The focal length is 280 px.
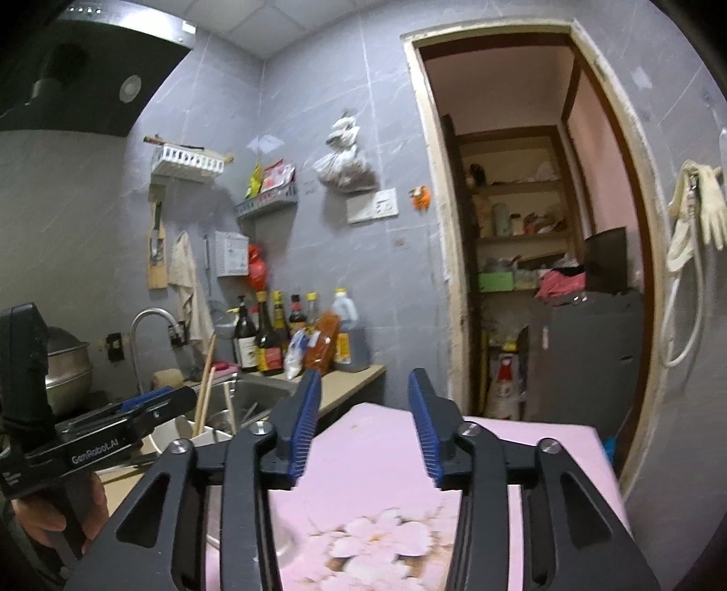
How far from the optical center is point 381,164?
825 mm

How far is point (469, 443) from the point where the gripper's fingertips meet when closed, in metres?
0.066

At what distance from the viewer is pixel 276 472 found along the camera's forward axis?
2.45 inches

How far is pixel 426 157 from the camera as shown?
2.499 feet

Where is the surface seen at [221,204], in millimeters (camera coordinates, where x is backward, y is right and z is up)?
(-947, -543, 385)

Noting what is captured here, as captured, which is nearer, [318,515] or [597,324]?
[318,515]

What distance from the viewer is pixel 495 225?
71.58 inches

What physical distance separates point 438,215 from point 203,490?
2.704 feet

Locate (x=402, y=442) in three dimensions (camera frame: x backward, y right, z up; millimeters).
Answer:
(-412, 68, -225)

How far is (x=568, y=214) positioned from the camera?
1498 mm

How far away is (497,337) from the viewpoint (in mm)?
1876

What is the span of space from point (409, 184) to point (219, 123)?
33.49 inches

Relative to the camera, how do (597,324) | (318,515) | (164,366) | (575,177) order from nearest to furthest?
(318,515) → (164,366) → (597,324) → (575,177)

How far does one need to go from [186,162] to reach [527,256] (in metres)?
2.044

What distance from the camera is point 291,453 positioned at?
0.069 metres

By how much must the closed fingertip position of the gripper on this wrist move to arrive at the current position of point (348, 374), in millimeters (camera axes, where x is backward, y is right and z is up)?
(-690, -38, -175)

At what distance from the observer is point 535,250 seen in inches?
66.88

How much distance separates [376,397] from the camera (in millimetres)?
908

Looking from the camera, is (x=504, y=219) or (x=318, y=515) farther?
(x=504, y=219)

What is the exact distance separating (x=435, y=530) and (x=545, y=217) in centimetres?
208.4

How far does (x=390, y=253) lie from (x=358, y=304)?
0.195 m

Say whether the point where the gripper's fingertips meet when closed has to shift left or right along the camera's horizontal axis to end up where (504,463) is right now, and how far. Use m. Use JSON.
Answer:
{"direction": "right", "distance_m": 0.039}

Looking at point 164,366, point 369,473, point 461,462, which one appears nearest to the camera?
point 461,462

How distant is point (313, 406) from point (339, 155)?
34.45 inches

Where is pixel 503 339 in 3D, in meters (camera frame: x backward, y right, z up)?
(-1.848, 1.046, -0.262)

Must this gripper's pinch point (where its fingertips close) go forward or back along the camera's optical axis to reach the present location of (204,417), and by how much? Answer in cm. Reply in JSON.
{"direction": "forward", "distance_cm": 14.4}

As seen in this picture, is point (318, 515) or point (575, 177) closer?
point (318, 515)
